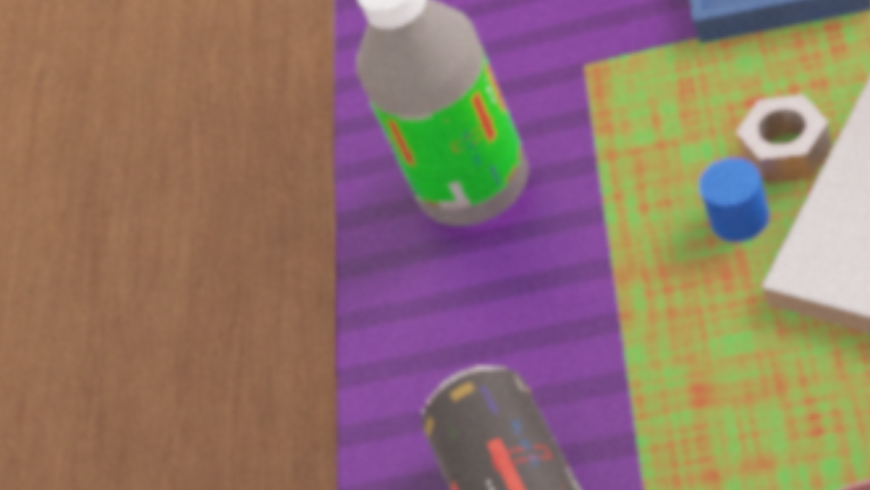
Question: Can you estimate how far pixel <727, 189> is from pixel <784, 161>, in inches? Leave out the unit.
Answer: 1.5

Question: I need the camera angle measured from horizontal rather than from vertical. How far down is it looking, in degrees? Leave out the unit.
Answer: 48

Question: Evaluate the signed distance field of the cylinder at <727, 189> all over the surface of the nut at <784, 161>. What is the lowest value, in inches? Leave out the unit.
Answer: 0.4

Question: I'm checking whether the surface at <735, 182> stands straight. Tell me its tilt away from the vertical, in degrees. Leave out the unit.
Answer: 90

